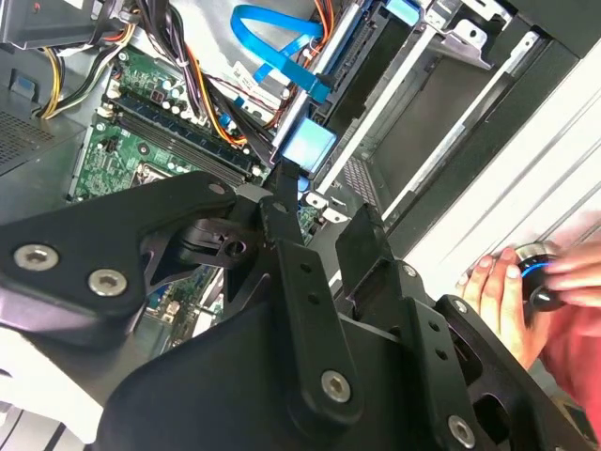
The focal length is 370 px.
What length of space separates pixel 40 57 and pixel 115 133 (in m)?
0.09

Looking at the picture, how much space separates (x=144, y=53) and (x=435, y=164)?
0.27 metres

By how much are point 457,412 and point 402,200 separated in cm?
15.8

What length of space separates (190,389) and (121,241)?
3.4 centimetres

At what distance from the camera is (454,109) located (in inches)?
9.59

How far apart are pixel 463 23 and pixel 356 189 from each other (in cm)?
13.2

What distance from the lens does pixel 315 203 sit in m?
0.23

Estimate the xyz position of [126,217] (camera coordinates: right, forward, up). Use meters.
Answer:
(-0.039, 0.083, 0.001)

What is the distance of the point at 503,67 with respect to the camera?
0.601 ft

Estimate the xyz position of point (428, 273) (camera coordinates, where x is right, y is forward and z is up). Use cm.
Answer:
(16.0, 46.0, -6.3)

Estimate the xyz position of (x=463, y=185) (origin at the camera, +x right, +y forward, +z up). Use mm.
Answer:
(92, 208, 21)

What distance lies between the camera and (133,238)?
0.259ft

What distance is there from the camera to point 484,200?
0.41 meters

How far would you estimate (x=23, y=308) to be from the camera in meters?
0.06

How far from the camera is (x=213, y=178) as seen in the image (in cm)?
11.7

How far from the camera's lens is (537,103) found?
0.606ft

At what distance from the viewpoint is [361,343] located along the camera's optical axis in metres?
0.09

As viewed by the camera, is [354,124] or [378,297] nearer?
[378,297]

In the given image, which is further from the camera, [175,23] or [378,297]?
[175,23]

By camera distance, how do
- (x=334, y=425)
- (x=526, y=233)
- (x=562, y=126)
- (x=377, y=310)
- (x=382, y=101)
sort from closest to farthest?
(x=334, y=425) < (x=377, y=310) < (x=382, y=101) < (x=562, y=126) < (x=526, y=233)

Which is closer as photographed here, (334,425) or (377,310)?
(334,425)

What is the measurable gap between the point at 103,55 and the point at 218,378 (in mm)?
344

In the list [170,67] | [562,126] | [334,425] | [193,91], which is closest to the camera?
[334,425]
